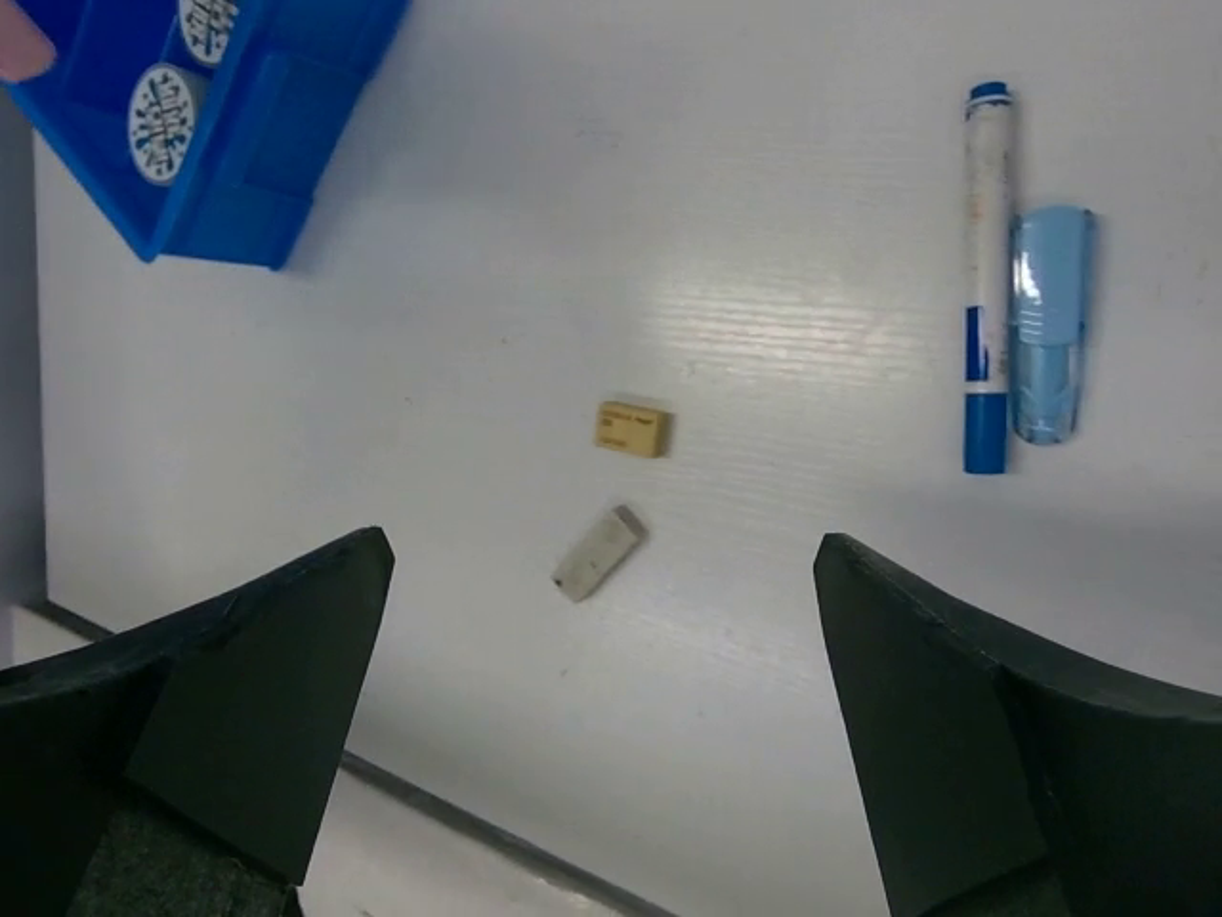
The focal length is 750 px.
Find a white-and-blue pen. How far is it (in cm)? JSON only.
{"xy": [990, 104], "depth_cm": 27.1}
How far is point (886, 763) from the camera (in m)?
0.109
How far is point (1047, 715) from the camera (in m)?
0.067
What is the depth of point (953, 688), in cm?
8.7
